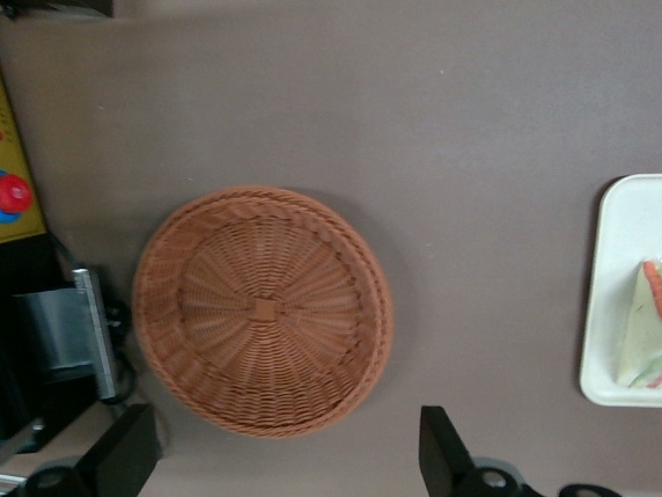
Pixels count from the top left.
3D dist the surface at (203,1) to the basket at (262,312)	13.6 in
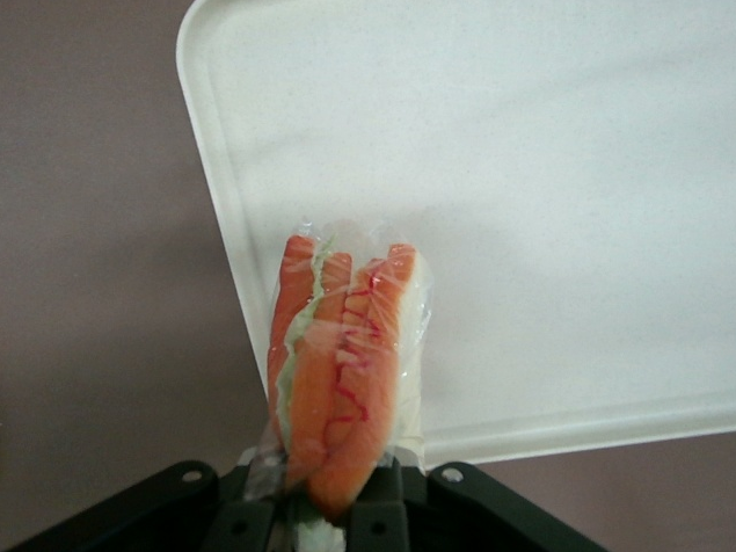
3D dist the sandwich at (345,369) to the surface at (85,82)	8.3 in
